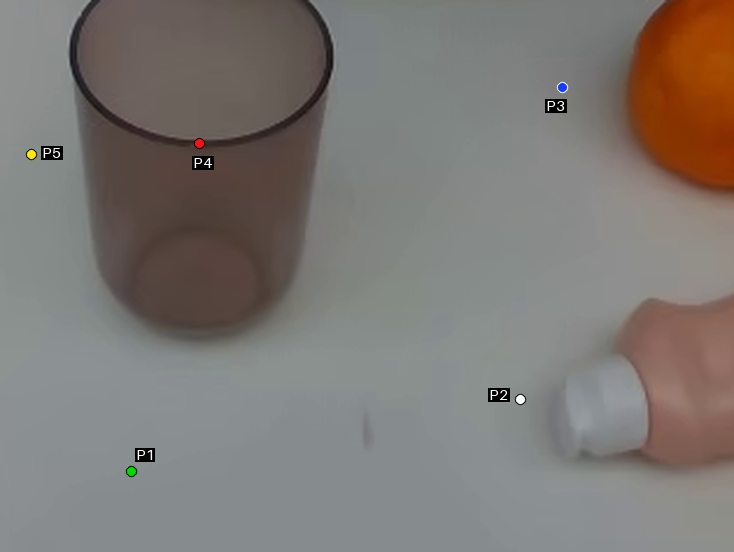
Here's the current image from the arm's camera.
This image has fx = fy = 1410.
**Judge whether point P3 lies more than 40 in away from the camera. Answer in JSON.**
{"estimate": false}

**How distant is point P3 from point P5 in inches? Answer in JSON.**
{"estimate_in": 7.5}

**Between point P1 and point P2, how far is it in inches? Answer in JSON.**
{"estimate_in": 4.7}

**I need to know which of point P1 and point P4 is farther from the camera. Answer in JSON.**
{"estimate": "point P1"}

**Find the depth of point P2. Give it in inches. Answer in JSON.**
{"estimate_in": 17.3}

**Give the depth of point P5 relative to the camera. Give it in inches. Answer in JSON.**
{"estimate_in": 18.8}

